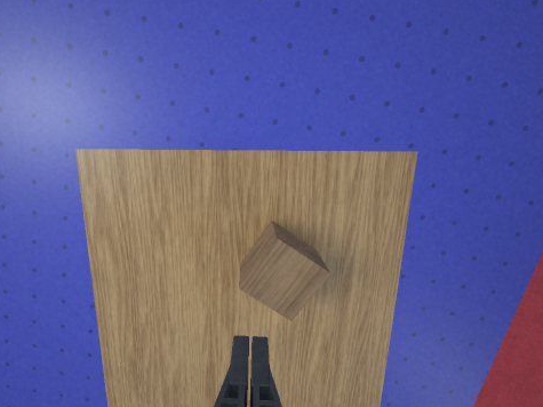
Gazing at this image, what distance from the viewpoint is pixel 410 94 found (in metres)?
0.29

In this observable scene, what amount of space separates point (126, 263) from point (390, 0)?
34.4cm

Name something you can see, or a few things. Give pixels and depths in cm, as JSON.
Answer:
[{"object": "block", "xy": [281, 271], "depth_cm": 25.5}]

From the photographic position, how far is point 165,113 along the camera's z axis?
0.28 m

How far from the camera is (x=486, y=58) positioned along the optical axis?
28.8 centimetres

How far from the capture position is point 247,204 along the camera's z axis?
298mm

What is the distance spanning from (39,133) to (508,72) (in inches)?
16.92

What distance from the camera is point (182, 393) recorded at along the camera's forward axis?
0.34m

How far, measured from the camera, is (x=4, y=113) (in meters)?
0.26

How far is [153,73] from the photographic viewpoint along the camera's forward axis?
26.7 cm

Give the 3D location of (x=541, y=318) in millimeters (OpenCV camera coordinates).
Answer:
(883, 385, 1088)

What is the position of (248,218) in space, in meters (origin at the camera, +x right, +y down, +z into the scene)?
(-0.026, 0.016, 0.301)

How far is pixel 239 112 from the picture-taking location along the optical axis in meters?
0.28

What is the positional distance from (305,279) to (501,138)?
0.22m
